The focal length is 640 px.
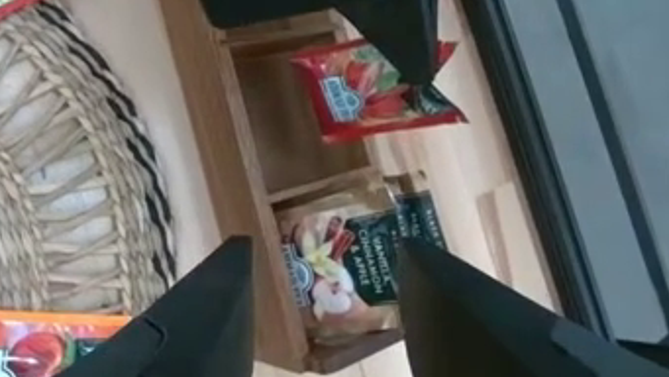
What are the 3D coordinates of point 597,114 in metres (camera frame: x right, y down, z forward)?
(0.719, -0.207, 1.838)

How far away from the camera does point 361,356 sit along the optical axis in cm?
29.9

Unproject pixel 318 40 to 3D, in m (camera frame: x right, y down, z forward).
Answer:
(-0.009, -0.078, 0.335)

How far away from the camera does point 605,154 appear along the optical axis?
1.83m

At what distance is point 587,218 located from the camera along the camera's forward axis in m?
1.75

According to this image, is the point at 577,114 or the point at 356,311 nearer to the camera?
the point at 356,311

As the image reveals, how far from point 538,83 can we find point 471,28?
52.98 inches

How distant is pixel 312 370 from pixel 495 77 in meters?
0.26

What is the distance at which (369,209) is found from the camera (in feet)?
1.00

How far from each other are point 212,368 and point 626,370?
0.04 m

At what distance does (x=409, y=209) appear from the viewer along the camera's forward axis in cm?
31.8

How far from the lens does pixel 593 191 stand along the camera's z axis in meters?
1.78

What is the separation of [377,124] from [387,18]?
0.193 ft

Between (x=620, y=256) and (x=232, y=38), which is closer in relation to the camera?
(x=232, y=38)

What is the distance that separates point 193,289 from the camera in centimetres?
8.3

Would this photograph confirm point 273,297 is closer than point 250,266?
No

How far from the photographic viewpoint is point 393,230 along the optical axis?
307mm

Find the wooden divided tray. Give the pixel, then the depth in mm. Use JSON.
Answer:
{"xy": [220, 110], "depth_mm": 302}
